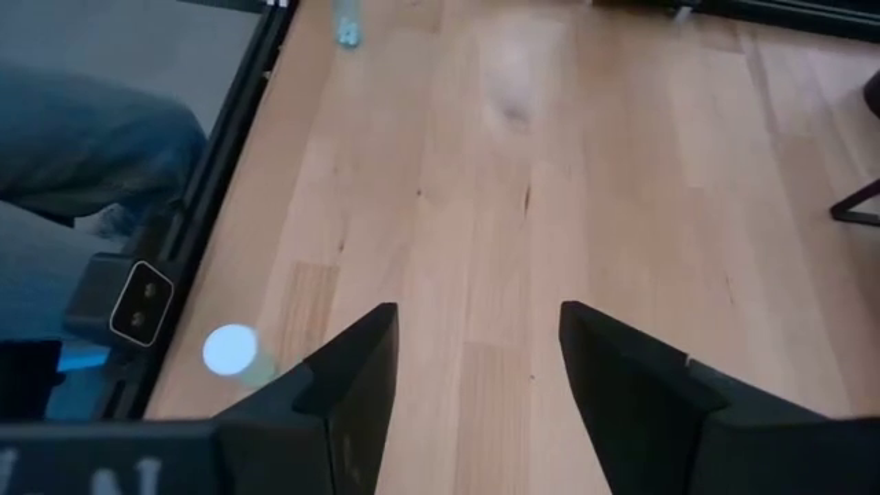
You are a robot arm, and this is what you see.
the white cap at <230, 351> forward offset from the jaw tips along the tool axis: 10.3 centimeters.
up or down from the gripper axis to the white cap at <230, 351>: Down.
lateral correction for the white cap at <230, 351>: Left.
